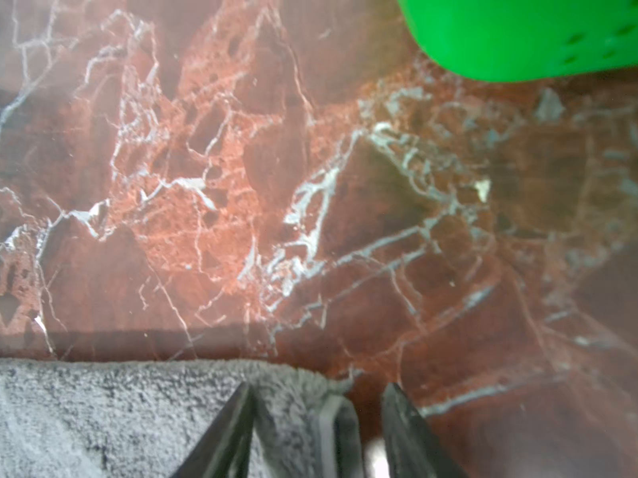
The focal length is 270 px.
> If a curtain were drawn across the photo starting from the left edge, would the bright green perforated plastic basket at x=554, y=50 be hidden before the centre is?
no
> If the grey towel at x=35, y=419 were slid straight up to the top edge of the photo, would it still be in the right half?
no
